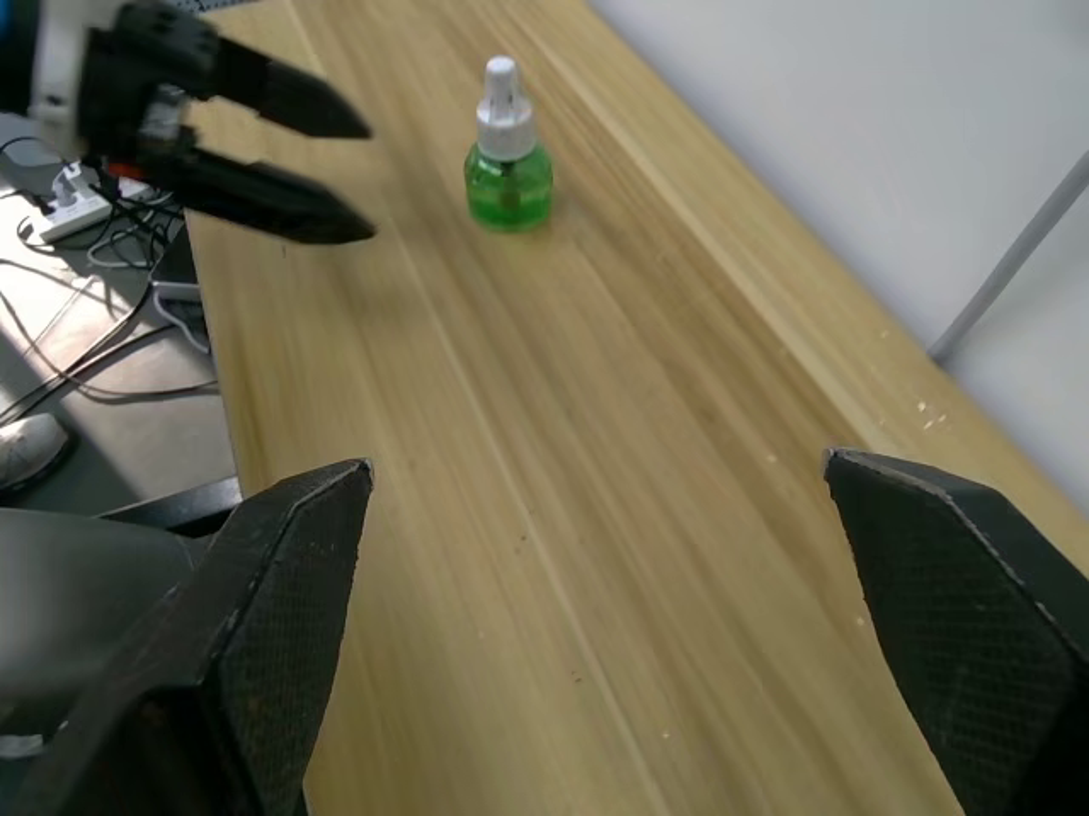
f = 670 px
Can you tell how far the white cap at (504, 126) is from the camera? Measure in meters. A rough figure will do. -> 0.31
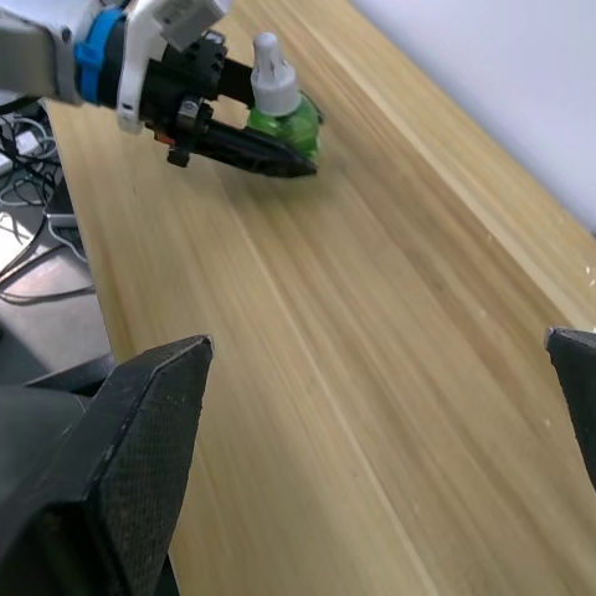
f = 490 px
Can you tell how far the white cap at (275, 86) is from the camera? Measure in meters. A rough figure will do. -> 0.30
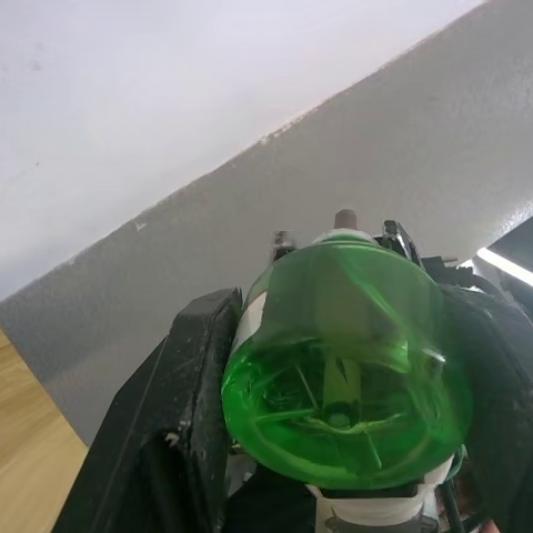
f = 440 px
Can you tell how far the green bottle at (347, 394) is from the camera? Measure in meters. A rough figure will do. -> 0.07
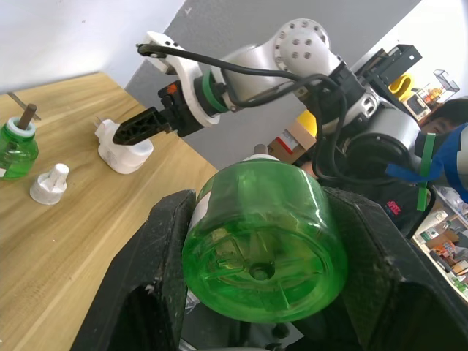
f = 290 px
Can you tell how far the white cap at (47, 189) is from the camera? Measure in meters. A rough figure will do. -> 0.28
